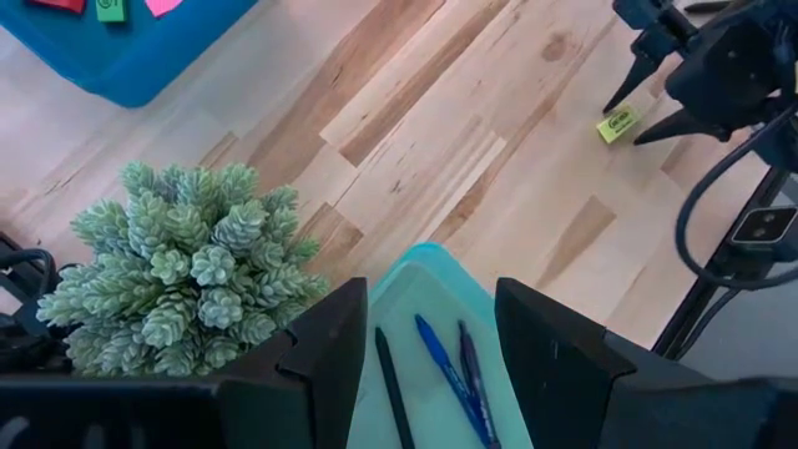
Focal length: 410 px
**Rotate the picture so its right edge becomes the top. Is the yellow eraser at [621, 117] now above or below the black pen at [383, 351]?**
Above.

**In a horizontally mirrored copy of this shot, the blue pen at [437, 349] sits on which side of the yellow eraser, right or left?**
Right.

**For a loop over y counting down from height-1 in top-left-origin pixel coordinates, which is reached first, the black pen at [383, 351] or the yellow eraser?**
The black pen.

